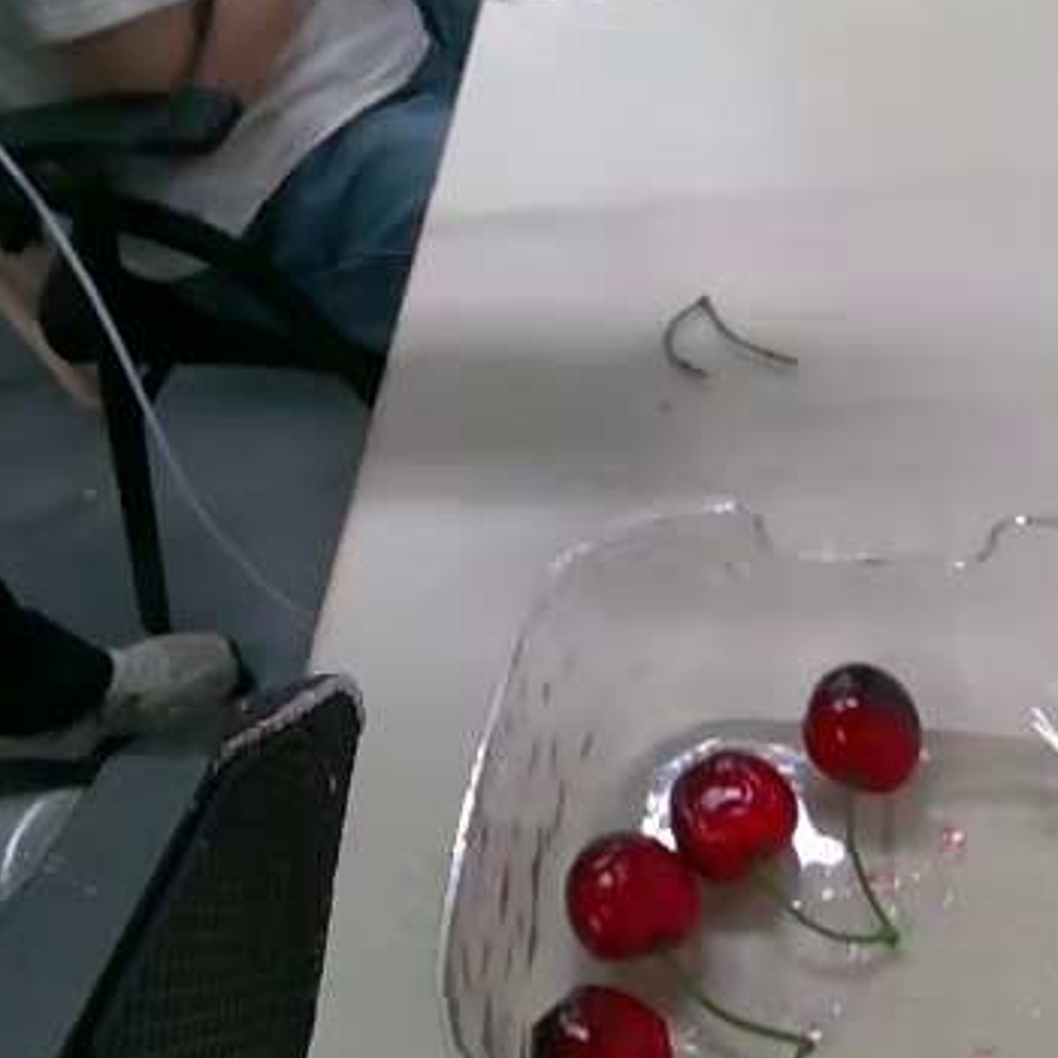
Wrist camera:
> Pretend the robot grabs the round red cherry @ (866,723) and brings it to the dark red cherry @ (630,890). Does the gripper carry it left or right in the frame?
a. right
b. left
b.
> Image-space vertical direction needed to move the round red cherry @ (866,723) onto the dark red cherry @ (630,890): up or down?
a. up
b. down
b.
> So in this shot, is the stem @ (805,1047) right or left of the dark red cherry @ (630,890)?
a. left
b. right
b.
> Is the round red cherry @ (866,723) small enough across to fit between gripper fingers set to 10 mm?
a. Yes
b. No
b.
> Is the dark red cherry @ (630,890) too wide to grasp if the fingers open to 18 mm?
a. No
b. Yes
b.
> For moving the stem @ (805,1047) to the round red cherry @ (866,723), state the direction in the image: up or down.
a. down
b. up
b.
